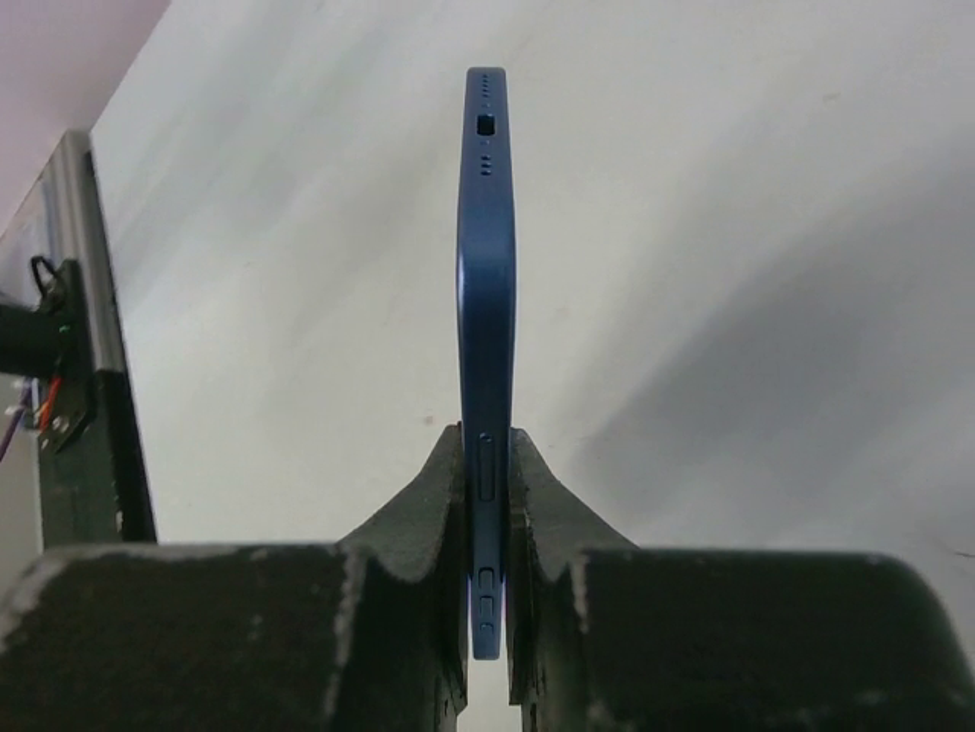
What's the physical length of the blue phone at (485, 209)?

12.7 centimeters

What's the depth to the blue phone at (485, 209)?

8.6 centimeters

